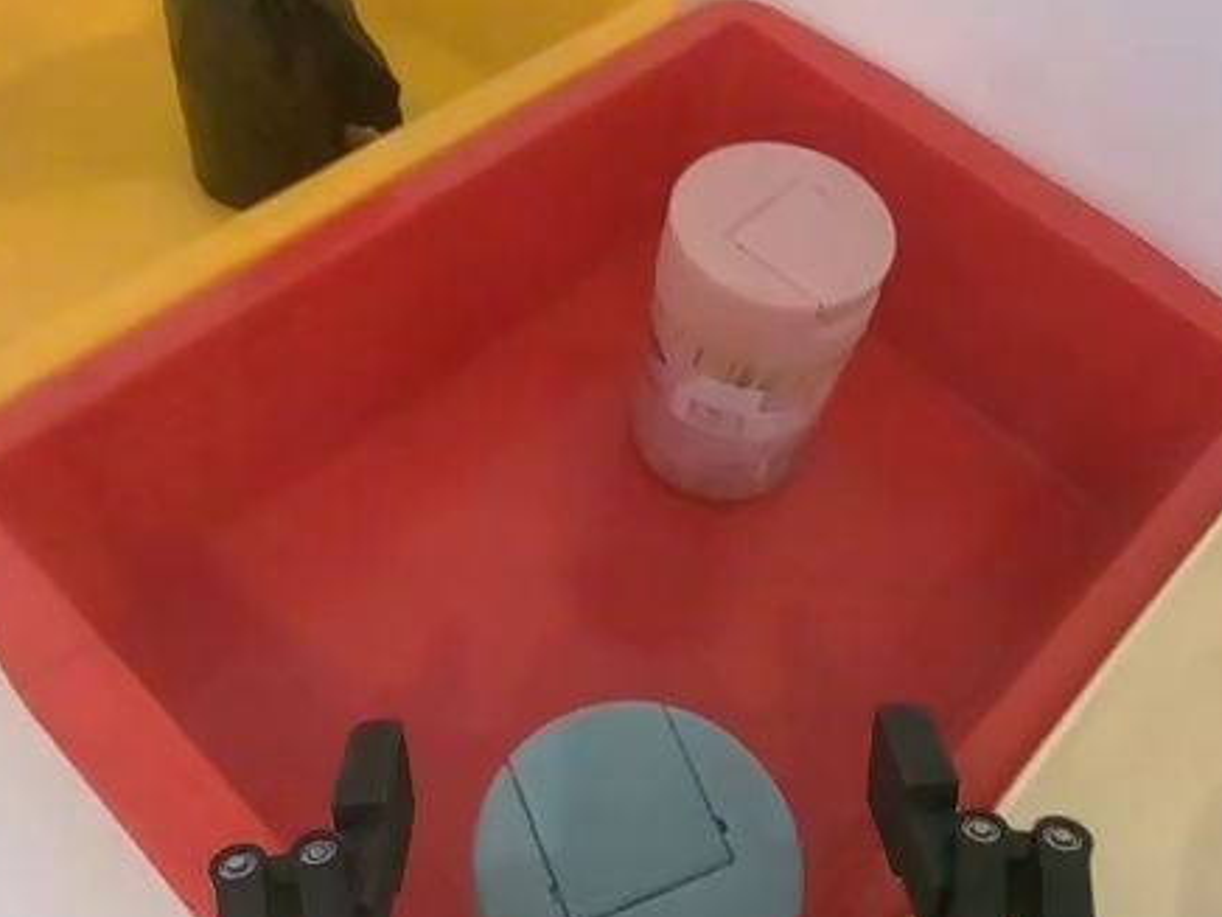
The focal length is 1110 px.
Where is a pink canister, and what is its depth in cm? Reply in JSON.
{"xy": [760, 315], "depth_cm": 22.6}
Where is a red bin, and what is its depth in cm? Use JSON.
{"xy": [200, 441], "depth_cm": 24.1}
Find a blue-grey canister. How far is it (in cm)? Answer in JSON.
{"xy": [620, 848], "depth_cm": 16.3}
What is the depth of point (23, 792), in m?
0.24
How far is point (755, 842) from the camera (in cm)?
16.5
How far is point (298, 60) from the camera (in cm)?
28.2
